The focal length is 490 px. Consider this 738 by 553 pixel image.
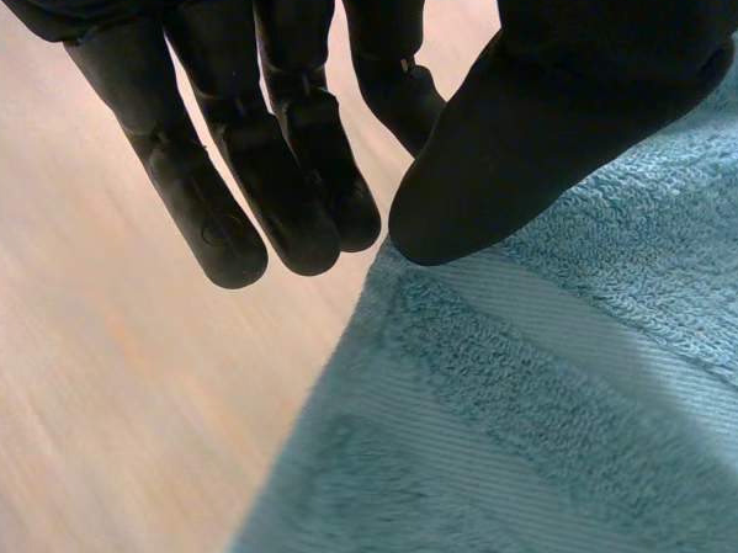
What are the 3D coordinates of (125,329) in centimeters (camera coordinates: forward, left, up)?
(53.3, 27.2, -5.9)

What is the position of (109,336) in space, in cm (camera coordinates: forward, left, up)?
(53.0, 28.9, -6.7)

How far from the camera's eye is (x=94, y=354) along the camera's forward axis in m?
0.523

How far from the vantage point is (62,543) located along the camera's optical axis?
1.523 ft

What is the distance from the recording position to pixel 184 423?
1.660 feet

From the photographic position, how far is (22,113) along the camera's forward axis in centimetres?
60.8

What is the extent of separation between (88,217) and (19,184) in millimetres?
99

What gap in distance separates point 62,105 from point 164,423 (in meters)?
0.432

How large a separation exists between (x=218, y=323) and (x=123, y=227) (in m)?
0.168

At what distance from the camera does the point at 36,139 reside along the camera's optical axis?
598mm

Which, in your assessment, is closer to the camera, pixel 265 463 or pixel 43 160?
pixel 265 463

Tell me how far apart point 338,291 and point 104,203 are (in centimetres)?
30.3

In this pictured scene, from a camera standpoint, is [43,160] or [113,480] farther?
[43,160]

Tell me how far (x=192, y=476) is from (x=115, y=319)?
0.194m

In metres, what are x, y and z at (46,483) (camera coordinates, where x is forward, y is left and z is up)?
(0.480, 0.328, -0.210)

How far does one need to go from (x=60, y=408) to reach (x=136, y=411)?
80 mm

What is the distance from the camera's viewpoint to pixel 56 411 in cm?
50.2

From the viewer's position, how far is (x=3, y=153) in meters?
0.589

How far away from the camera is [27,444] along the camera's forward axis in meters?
0.491

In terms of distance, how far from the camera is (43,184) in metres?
0.580
